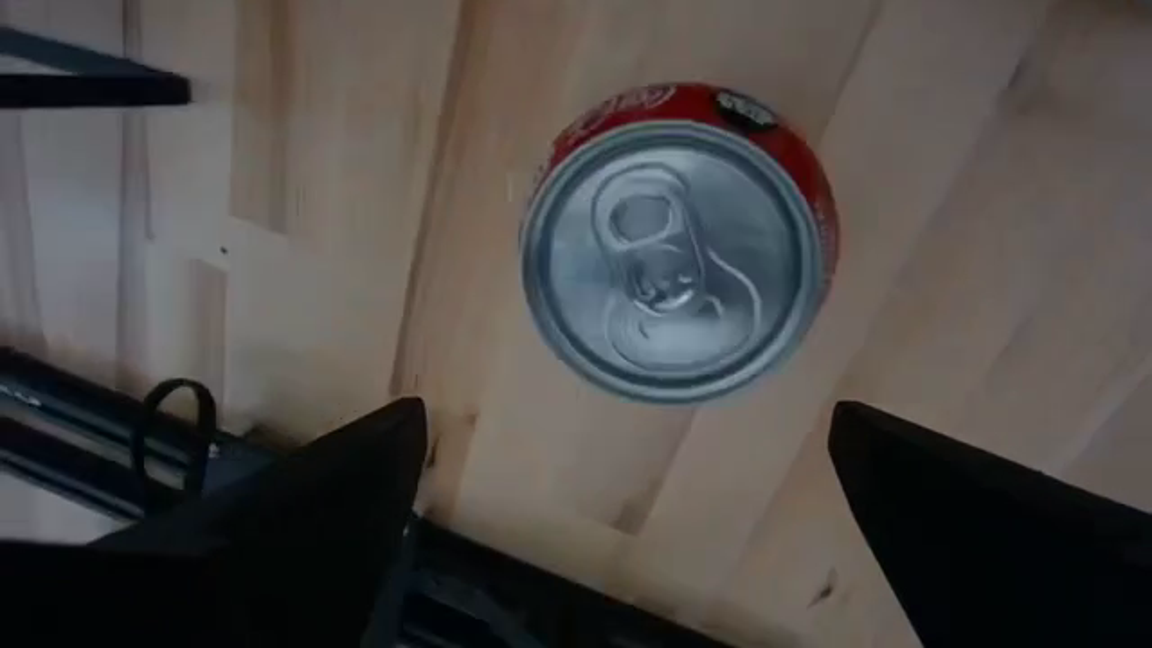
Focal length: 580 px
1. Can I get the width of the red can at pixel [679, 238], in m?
0.056 m.
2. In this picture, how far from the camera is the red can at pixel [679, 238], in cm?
10.2 cm.
